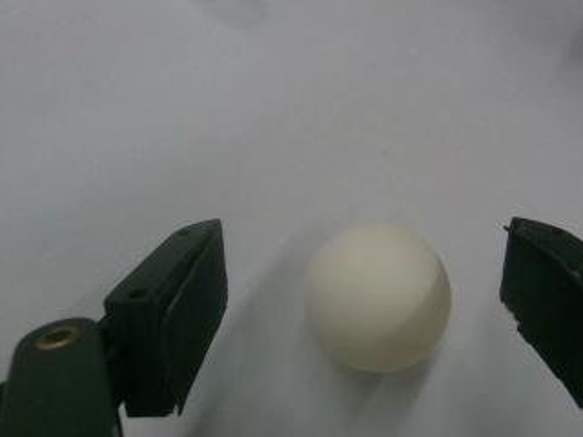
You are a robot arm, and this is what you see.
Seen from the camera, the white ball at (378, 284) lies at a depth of 93 mm.
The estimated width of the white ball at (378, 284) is 36 mm.
